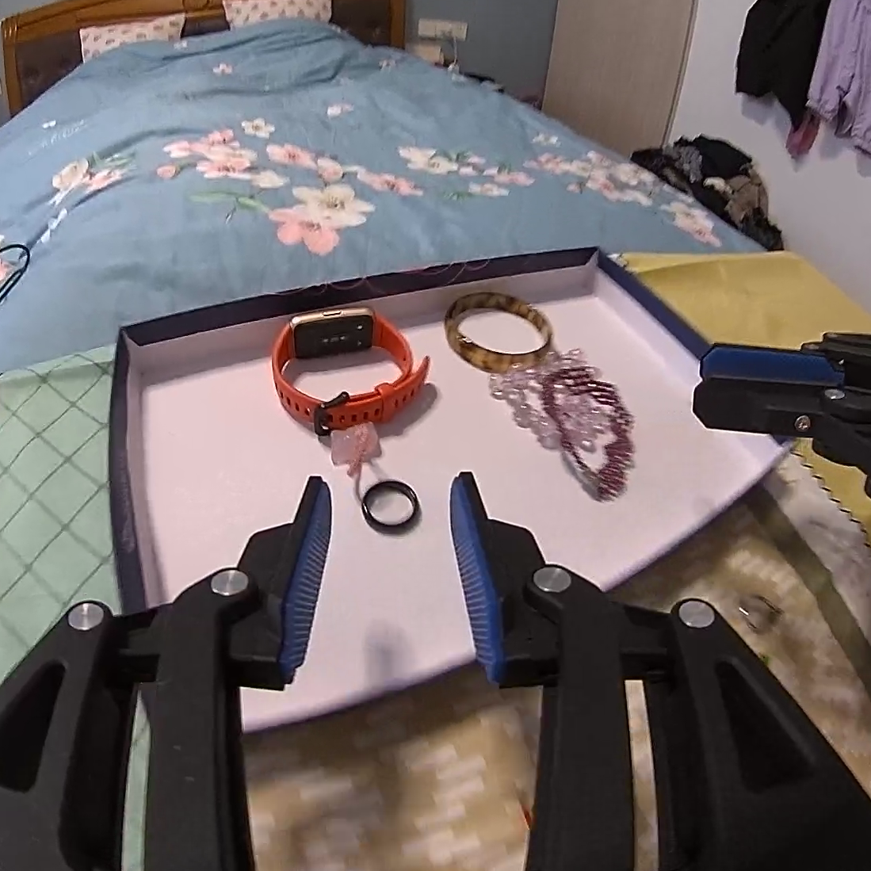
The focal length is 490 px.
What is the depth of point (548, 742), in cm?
4.6
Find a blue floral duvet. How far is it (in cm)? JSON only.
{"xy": [206, 158], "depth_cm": 57.1}
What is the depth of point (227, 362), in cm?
23.9
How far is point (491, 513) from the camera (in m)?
0.188
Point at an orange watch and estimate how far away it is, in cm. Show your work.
Pixel: (342, 330)
Endpoints: (274, 384), (412, 352)
Span in the image = sqrt((412 - 274)^2 + (384 - 352)^2) = 142 px
True span: about 6.7 cm
Distance from the camera = focal length * true span / span in the image = 490 * 6.7 / 142 = 23.1 cm
